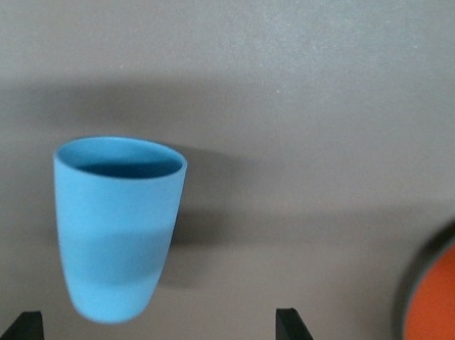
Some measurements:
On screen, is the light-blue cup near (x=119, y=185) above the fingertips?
yep
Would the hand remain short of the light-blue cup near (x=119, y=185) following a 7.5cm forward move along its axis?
nope
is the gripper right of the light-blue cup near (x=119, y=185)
yep
